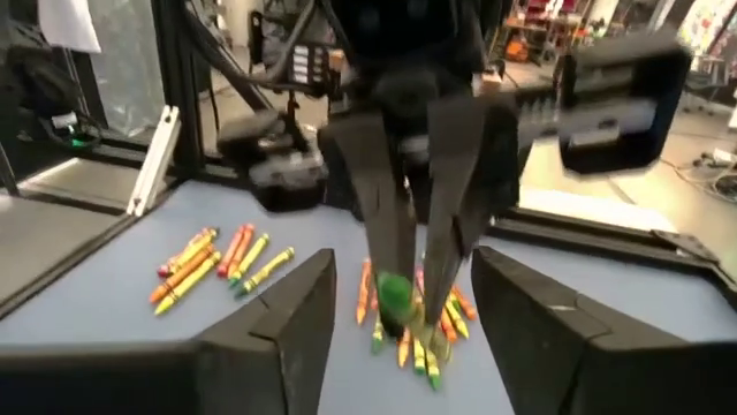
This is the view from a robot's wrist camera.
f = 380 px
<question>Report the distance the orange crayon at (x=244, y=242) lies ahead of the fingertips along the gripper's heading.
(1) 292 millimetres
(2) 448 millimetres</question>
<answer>1</answer>
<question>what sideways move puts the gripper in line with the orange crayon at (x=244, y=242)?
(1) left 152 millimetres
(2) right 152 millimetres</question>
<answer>1</answer>
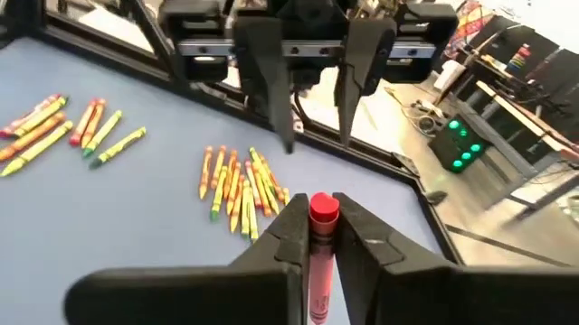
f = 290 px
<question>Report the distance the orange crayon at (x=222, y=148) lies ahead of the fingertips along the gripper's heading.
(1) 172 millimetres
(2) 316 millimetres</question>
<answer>2</answer>
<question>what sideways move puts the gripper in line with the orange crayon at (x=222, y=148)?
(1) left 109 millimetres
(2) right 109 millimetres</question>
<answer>1</answer>
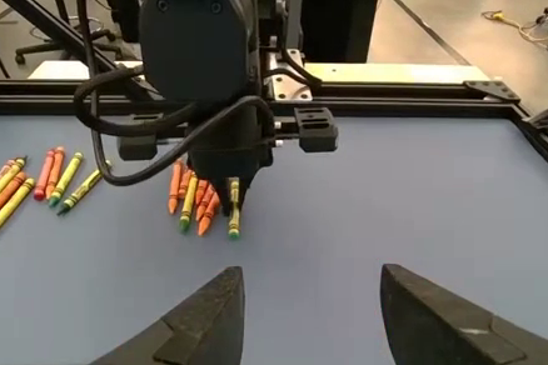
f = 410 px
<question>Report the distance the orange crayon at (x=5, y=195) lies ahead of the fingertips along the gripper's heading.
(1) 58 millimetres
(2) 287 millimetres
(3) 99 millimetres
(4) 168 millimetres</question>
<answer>2</answer>
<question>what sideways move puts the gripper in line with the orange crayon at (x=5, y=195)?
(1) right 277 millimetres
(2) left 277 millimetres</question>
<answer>2</answer>
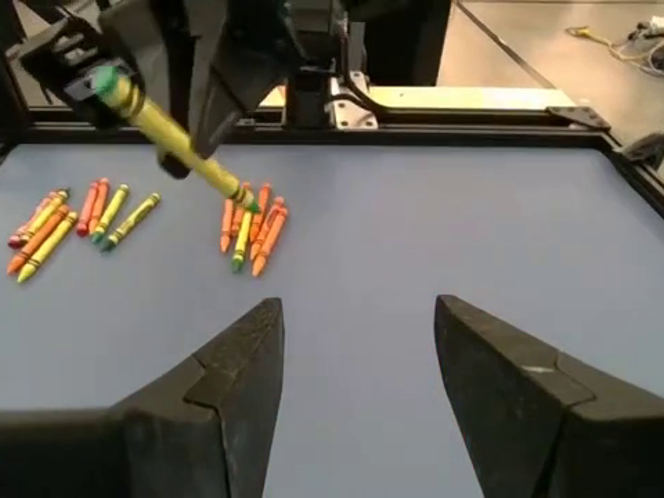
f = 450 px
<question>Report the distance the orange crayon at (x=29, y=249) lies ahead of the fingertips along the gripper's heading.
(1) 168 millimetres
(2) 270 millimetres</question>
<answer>2</answer>
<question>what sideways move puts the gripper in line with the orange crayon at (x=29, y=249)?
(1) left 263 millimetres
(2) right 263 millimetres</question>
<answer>1</answer>
